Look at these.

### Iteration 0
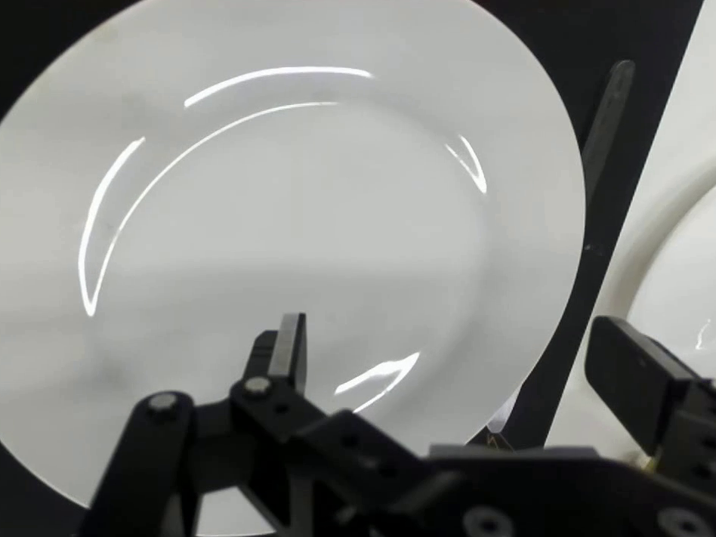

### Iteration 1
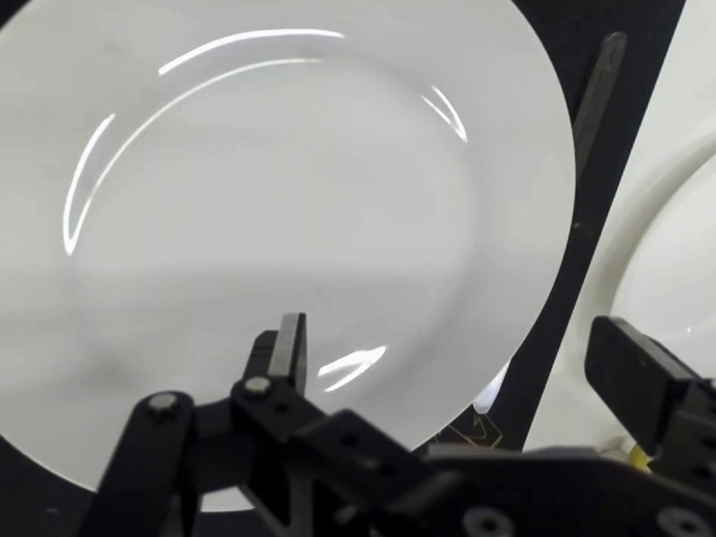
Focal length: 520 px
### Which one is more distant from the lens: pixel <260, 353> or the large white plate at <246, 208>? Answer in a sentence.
Looking at pixel <260, 353> and the large white plate at <246, 208>, the one further back is the large white plate at <246, 208>.

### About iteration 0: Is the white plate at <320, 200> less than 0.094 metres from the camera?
no

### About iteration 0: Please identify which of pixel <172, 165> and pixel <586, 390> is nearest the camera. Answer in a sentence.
Between pixel <172, 165> and pixel <586, 390>, the one more in the foreground is pixel <172, 165>.

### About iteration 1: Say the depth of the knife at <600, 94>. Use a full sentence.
The camera's distance to the knife at <600, 94> comes out to 0.232 metres.

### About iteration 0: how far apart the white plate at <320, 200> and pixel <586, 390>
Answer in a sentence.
The 3D distance between the white plate at <320, 200> and pixel <586, 390> comes to 0.236 metres.

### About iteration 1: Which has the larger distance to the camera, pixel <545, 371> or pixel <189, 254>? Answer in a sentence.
Of the pair pixel <545, 371> and pixel <189, 254>, the one farther out is pixel <545, 371>.

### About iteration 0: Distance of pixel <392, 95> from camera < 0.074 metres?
no

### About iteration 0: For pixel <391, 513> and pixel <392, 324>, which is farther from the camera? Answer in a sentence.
Seen from the camera, of pixel <391, 513> and pixel <392, 324> the further one is pixel <392, 324>.

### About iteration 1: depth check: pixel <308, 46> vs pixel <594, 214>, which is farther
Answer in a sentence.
Of the pair pixel <308, 46> and pixel <594, 214>, the one farther out is pixel <594, 214>.

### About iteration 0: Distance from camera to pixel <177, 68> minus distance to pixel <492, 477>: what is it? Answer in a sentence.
The offset in depth of pixel <177, 68> relative to pixel <492, 477> is 0.063 metres.

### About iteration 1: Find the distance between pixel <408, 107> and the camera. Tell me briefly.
Pixel <408, 107> is at a depth of 0.191 metres.

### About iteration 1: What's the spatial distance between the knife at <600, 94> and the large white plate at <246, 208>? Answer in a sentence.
Measured in 3D, the distance from the knife at <600, 94> to the large white plate at <246, 208> is 0.163 metres.

